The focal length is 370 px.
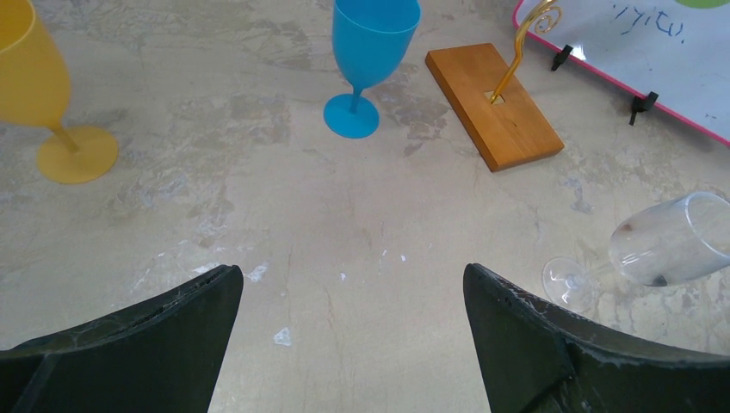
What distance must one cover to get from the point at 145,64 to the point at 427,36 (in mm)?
412

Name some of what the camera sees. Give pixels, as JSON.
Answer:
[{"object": "clear glass", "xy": [663, 254]}, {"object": "blue glass", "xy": [368, 60]}, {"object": "yellow glass", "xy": [47, 95]}]

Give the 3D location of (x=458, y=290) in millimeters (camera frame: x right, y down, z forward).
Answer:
(97, 89, 410)

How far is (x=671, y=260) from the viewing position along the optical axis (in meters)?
0.296

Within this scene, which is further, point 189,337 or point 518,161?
point 518,161

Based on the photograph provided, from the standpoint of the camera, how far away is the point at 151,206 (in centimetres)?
38.6

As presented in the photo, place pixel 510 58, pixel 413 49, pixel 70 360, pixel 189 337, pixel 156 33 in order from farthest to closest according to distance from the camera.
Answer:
pixel 510 58
pixel 413 49
pixel 156 33
pixel 189 337
pixel 70 360

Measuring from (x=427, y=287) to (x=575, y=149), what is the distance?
1.086ft

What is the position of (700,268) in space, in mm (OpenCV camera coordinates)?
(259, 45, 287)

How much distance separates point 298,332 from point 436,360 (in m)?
0.141

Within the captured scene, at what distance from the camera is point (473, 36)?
621 mm

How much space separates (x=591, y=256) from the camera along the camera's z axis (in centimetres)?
46.5

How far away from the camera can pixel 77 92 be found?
430 mm

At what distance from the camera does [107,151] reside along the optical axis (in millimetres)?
401

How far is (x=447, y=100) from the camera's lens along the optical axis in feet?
1.772

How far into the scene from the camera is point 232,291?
13.9 cm

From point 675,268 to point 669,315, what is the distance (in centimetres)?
20.7

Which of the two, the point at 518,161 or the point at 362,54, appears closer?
the point at 362,54
